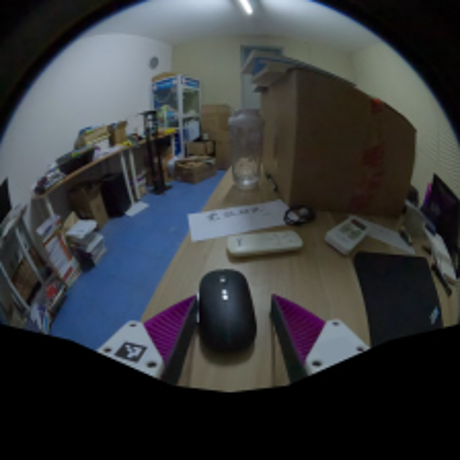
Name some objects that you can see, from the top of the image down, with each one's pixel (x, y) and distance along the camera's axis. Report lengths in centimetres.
1. metal shelving unit: [175, 99], 244.8 cm
2. large cardboard box: [214, 118], 262.1 cm
3. clear plastic bottle: [245, 128], 36.8 cm
4. large cardboard box: [329, 144], 28.4 cm
5. large cardboard box: [222, 148], 287.1 cm
6. large cardboard box: [194, 169], 239.4 cm
7. large cardboard box: [85, 200], 136.5 cm
8. white paper sheet: [235, 220], 34.5 cm
9. white paper sheet: [81, 228], 105.8 cm
10. white calculator: [350, 233], 27.9 cm
11. book stack: [85, 241], 105.1 cm
12. white remote control: [257, 243], 26.8 cm
13. black computer mouse: [226, 311], 15.2 cm

